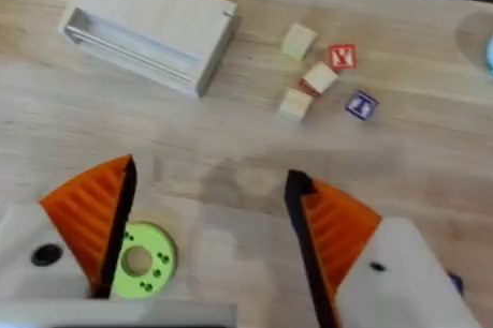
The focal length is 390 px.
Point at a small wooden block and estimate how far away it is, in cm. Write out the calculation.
Pixel: (342, 57)
Edges: (328, 56), (356, 56)
Span in the image = 356 − 328 = 28 px
Actual span ≈ 3.3 cm
Distance from the camera = focal length × actual span ÷ span in the image = 390 × 3.3 ÷ 28 = 46.0 cm
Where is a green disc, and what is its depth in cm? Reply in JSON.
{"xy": [141, 262], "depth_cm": 47.3}
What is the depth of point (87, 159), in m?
0.500
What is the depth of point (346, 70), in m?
0.493
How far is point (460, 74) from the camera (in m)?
0.484
